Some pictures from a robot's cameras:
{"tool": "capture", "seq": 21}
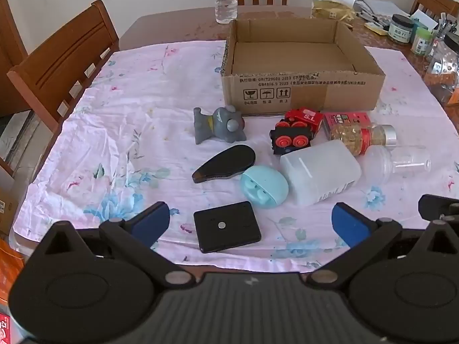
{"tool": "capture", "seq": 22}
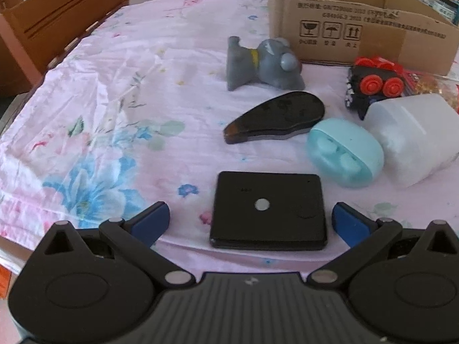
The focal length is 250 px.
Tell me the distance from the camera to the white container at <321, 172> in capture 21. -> about 0.270m
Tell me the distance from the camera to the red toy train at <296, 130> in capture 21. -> about 0.308m
